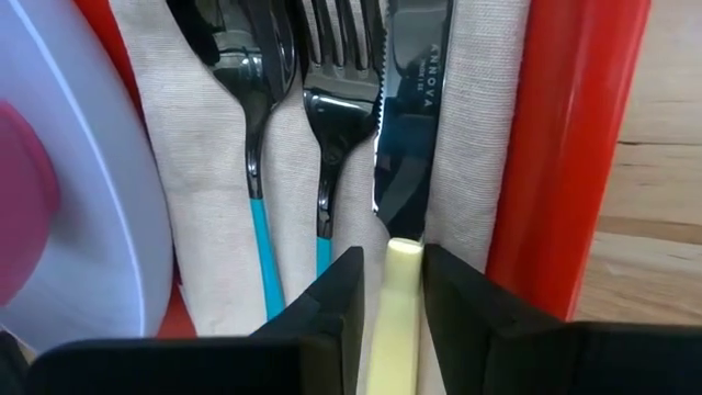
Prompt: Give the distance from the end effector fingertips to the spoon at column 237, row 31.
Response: Approx. 7.9 cm.

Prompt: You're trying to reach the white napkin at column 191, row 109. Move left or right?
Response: Left.

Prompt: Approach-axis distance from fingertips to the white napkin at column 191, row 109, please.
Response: Approx. 2.7 cm.

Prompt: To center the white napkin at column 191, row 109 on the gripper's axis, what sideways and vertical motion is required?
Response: Left: 6.7 cm and up: 4.2 cm.

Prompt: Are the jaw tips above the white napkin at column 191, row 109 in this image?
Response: No.

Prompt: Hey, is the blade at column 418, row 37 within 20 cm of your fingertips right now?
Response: Yes.

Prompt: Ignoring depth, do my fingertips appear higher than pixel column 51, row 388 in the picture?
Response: Yes.

